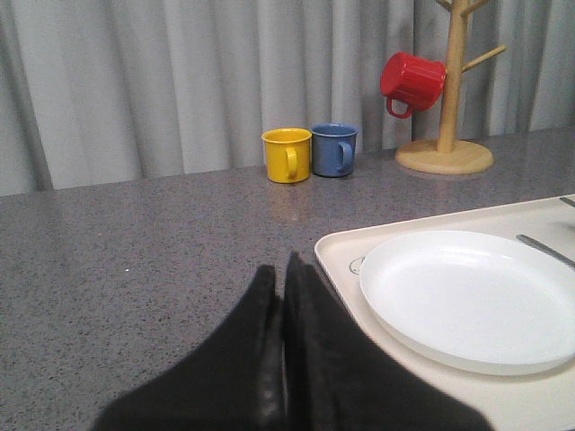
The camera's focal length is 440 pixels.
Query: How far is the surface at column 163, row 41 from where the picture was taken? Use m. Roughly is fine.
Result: 0.66
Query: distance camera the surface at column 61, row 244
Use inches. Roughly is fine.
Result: 21
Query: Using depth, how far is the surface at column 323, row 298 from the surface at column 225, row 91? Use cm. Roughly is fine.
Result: 65
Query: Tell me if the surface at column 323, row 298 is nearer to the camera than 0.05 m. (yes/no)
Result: no
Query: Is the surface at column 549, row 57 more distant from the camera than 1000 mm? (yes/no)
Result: no
